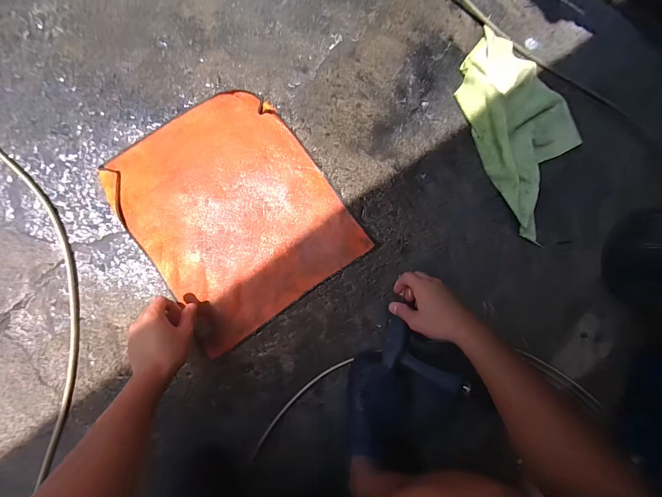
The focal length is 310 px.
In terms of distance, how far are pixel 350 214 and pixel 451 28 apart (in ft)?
1.547

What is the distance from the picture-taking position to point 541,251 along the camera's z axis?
65.5 centimetres

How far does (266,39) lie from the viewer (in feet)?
2.000

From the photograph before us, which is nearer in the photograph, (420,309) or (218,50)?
(420,309)

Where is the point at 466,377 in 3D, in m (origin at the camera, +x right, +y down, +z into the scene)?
(0.222, 0.209, 0.502)

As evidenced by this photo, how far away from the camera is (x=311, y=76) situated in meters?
0.619

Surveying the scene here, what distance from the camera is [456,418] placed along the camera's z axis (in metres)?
0.624

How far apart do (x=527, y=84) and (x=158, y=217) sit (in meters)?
0.807

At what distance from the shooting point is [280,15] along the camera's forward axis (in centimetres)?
61.4

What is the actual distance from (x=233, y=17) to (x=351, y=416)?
0.815 meters

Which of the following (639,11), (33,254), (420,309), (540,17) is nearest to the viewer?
(420,309)

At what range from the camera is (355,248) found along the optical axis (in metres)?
0.609

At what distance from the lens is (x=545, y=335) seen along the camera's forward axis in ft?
2.133

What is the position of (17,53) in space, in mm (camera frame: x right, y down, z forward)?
(-584, -364, 576)

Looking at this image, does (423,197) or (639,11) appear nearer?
(423,197)

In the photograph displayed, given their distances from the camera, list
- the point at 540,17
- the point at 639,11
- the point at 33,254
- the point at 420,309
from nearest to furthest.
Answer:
the point at 420,309 < the point at 33,254 < the point at 540,17 < the point at 639,11

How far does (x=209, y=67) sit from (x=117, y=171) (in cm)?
26.3

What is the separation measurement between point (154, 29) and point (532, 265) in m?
0.905

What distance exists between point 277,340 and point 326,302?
0.392ft

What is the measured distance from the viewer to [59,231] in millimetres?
554

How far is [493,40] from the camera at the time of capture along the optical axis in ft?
2.174

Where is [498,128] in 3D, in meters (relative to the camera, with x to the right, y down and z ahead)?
(0.333, -0.239, 0.603)

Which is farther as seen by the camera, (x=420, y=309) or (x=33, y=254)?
(x=33, y=254)
